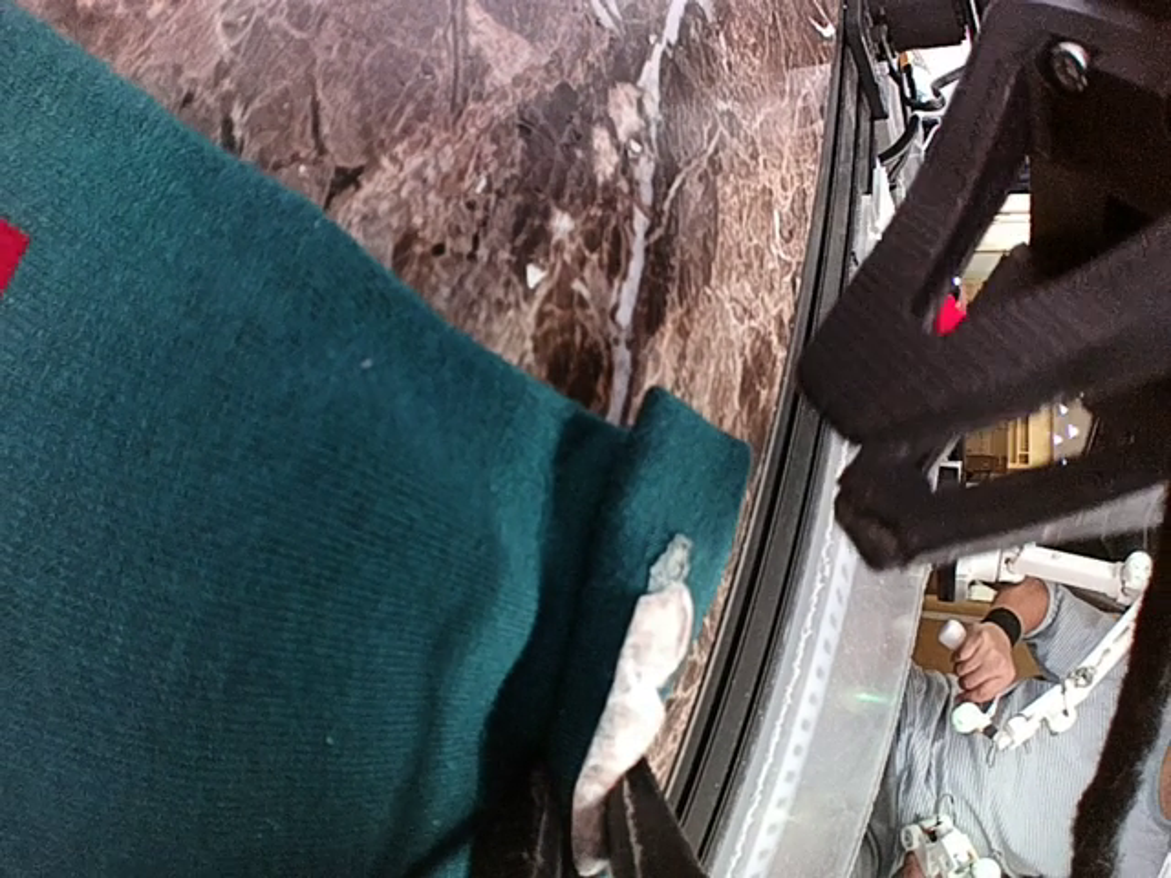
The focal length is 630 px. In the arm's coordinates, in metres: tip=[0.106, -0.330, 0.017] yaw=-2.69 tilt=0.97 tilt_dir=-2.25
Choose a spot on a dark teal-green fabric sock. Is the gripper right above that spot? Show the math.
Dark teal-green fabric sock: pixel (326, 562)
Going straight down, the gripper lands at: (564, 761)
Gap right in the picture ≈ -0.039 m
Gap up in the picture ≈ 0.042 m
Picture right, in the arm's axes = (cos(yaw), sin(yaw)) = (cos(-2.69), sin(-2.69)) = (-0.900, -0.436)
Picture up, in the arm's axes = (-sin(yaw), cos(yaw)) = (0.436, -0.900)
Move = gap right × picture right + gap up × picture up = -0.039 × (-0.900, -0.436) + 0.042 × (0.436, -0.900) = (0.053, -0.021) m
Goal = tip + move = (0.106, -0.330) + (0.053, -0.021) = (0.159, -0.351) m
Length of the move = √(0.053² + (-0.021)²) = 0.057 m
Lined up (within 0.02 m)? 0.057 ≥ 0.02, so no
